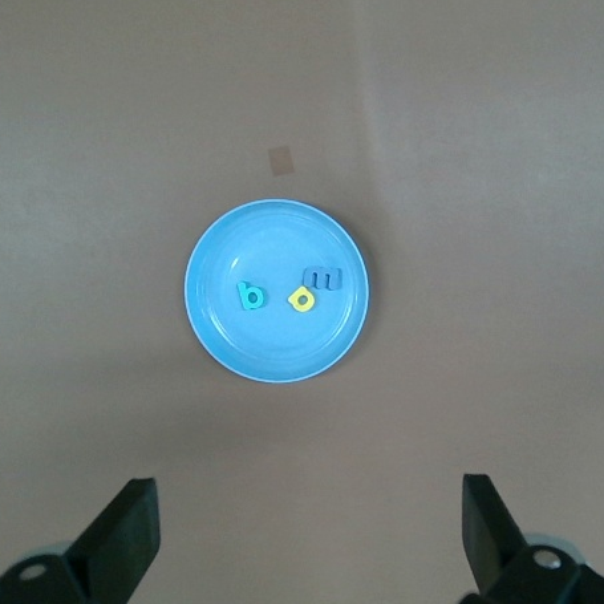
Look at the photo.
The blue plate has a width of 19.9 cm.
